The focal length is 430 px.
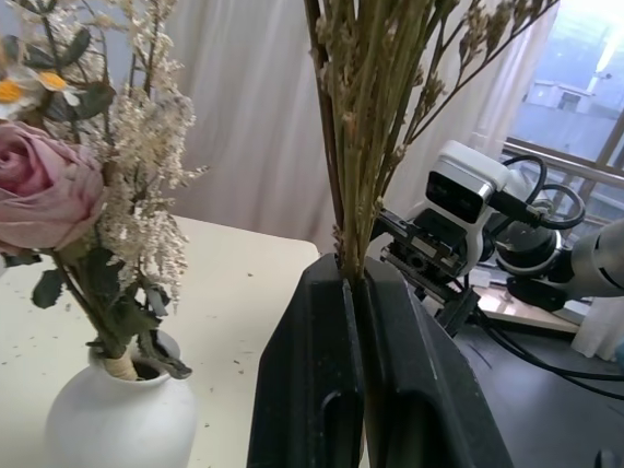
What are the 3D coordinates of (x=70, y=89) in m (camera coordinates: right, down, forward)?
(-0.091, -0.055, 0.160)

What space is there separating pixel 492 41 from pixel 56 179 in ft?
0.465

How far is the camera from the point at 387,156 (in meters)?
0.078

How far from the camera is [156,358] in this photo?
0.745ft

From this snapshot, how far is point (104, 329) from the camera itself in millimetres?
206

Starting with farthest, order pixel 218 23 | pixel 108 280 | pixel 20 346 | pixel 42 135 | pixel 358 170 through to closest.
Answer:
pixel 218 23 > pixel 20 346 > pixel 108 280 > pixel 42 135 > pixel 358 170

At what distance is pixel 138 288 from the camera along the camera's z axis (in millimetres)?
199

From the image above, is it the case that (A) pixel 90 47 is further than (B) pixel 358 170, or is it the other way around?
(A) pixel 90 47

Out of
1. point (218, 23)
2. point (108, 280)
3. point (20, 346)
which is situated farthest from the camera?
point (218, 23)

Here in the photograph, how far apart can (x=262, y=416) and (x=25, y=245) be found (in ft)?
0.458

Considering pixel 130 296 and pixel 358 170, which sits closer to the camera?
pixel 358 170

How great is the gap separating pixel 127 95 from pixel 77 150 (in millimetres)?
30

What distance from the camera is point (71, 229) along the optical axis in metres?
0.162

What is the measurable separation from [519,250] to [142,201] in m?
0.369

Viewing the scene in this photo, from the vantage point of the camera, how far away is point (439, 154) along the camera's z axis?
292 millimetres

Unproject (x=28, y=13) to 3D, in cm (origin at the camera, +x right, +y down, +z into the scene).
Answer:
(-10.3, -8.0, 15.3)

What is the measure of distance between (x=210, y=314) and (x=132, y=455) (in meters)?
0.289

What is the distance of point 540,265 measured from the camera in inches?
16.64

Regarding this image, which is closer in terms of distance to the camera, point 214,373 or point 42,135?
point 42,135

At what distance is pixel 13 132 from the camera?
14.3 cm

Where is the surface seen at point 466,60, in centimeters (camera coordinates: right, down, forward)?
(2.9, -3.3, 8.1)

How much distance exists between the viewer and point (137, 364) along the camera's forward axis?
23.1cm

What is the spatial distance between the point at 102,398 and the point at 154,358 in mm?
31
